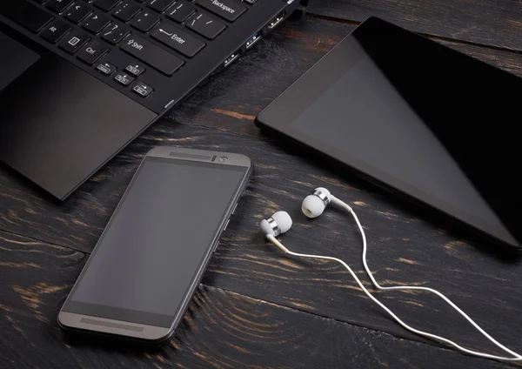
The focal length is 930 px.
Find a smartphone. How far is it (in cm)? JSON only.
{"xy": [157, 244], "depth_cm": 59.6}
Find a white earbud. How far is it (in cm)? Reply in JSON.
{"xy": [276, 224], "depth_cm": 60.1}
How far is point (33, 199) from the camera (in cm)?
64.2
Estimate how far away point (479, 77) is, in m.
0.637
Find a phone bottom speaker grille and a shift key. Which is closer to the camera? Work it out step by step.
Phone bottom speaker grille: at (112, 325), depth ≈ 56.3 cm
Shift key: at (151, 54), depth ≈ 67.4 cm
Comparison: 56.3 < 67.4
Closer to the camera: phone bottom speaker grille
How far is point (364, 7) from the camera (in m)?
0.732
